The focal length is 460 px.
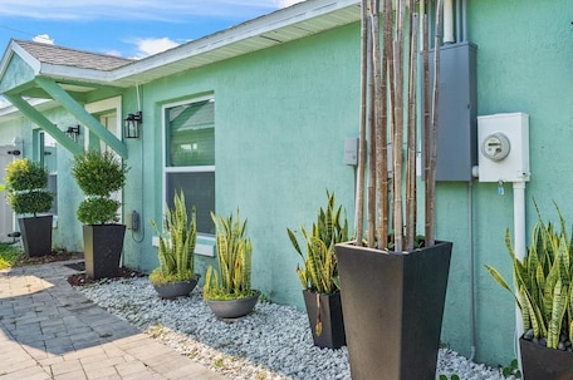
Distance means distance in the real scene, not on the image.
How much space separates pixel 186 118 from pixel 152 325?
294 cm

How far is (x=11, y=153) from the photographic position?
33.2ft

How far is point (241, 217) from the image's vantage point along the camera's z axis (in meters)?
5.25

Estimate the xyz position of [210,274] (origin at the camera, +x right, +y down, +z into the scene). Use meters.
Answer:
(-0.79, 0.87, 4.69)

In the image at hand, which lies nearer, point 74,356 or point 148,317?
point 74,356

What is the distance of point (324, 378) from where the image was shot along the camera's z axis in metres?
3.13

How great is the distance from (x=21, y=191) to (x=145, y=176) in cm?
308

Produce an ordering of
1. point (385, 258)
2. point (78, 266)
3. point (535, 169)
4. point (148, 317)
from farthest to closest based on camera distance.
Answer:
point (78, 266) → point (148, 317) → point (535, 169) → point (385, 258)

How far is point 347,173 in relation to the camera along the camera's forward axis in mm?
4170

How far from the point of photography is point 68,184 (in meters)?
8.75

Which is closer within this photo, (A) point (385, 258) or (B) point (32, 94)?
(A) point (385, 258)

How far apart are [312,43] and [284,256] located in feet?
7.08

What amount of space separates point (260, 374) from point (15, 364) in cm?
191

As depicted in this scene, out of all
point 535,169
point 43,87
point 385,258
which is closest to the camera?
point 385,258

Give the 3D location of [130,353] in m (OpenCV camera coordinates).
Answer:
(-1.28, 1.33, 3.69)

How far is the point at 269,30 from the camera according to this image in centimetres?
433

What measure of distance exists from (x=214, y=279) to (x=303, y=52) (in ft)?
8.06

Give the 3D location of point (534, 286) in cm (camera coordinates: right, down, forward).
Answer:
(132, 51, 251)

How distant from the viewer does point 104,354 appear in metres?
3.67

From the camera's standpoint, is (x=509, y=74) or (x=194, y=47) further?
(x=194, y=47)

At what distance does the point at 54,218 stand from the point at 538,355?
910cm

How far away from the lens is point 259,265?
503cm

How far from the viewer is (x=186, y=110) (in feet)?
20.3
